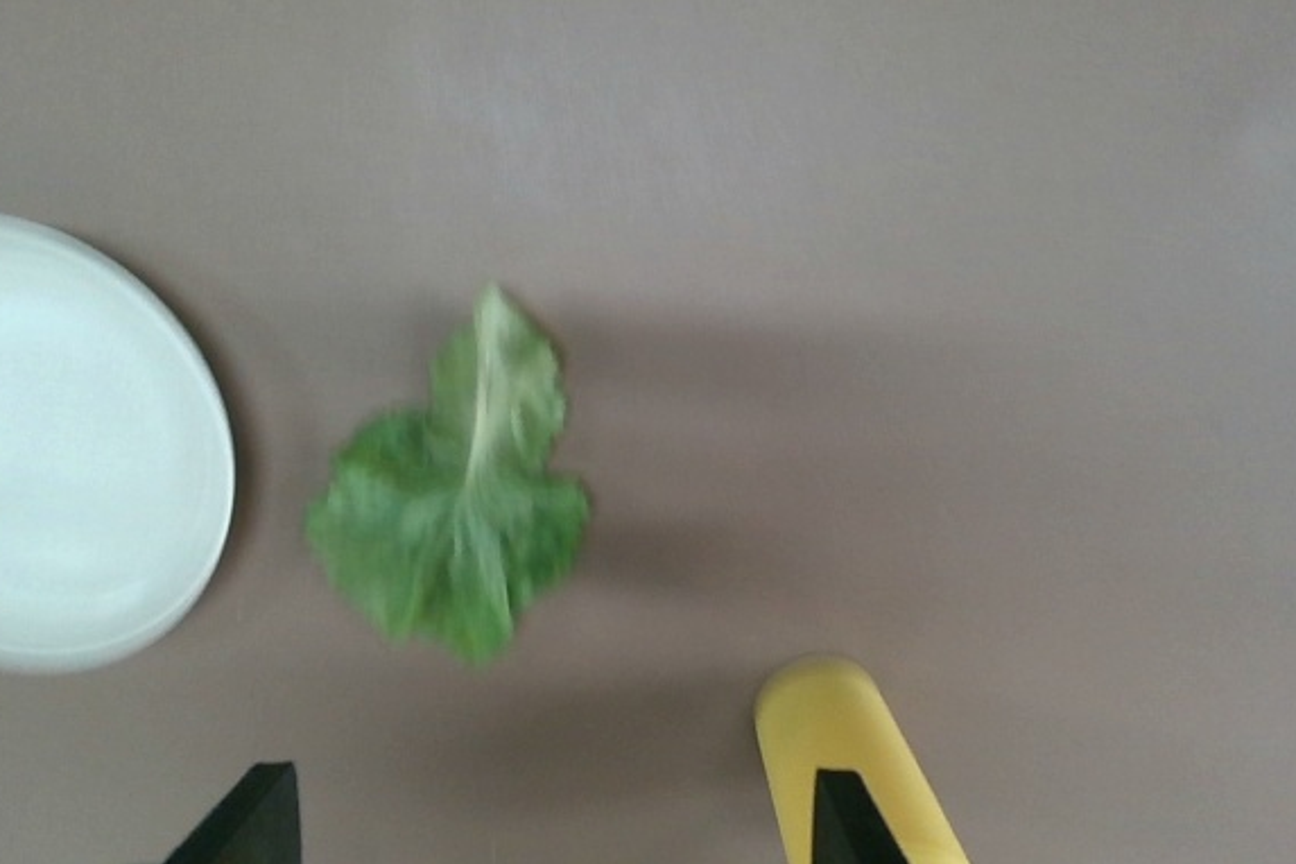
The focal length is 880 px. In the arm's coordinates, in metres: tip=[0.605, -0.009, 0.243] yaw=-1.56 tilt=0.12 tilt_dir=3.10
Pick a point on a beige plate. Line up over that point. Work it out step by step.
Beige plate: pixel (44, 435)
Spot straight below the gripper: (597, 477)
Gap right in the picture ≈ -0.248 m
Gap up in the picture ≈ 0.024 m
Picture right, in the arm's axes = (cos(yaw), sin(yaw)) = (cos(-1.56), sin(-1.56)) = (0.011, -1.000)
Picture up, in the arm's axes = (-sin(yaw), cos(yaw)) = (1.000, 0.011)
Move = gap right · picture right + gap up · picture up = -0.248 · (0.011, -1.000) + 0.024 · (1.000, 0.011) = (0.021, 0.248) m
New position = tip + move = (0.605, -0.009) + (0.021, 0.248) = (0.626, 0.239) m
Length of the move = √(0.021² + 0.248²) = 0.249 m
Lined up to begin with (within 0.02 m)? 0.249 ≥ 0.02, so no
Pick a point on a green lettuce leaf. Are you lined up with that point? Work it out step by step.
Green lettuce leaf: pixel (455, 491)
Spot straight below the gripper: (597, 477)
Gap right in the picture ≈ -0.065 m
Gap up in the picture ≈ -0.005 m
Picture right, in the arm's axes = (cos(yaw), sin(yaw)) = (cos(-1.56), sin(-1.56)) = (0.011, -1.000)
Picture up, in the arm's axes = (-sin(yaw), cos(yaw)) = (1.000, 0.011)
Move = gap right · picture right + gap up · picture up = -0.065 · (0.011, -1.000) + (-0.005) · (1.000, 0.011) = (-0.006, 0.065) m
New position = tip + move = (0.605, -0.009) + (-0.006, 0.065) = (0.599, 0.056) m
Length of the move = √((-0.006)² + 0.065²) = 0.065 m
Lined up (within 0.02 m)? 0.065 ≥ 0.02, so no
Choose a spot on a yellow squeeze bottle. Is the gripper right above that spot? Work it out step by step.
Yellow squeeze bottle: pixel (822, 722)
Spot straight below the gripper: (597, 477)
Gap right in the picture ≈ 0.099 m
Gap up in the picture ≈ -0.103 m
Picture right, in the arm's axes = (cos(yaw), sin(yaw)) = (cos(-1.56), sin(-1.56)) = (0.011, -1.000)
Picture up, in the arm's axes = (-sin(yaw), cos(yaw)) = (1.000, 0.011)
Move = gap right · picture right + gap up · picture up = 0.099 · (0.011, -1.000) + (-0.103) · (1.000, 0.011) = (-0.102, -0.100) m
New position = tip + move = (0.605, -0.009) + (-0.102, -0.100) = (0.503, -0.109) m
Length of the move = √((-0.102)² + (-0.100)²) = 0.143 m
Lined up (within 0.02 m)? 0.143 ≥ 0.02, so no
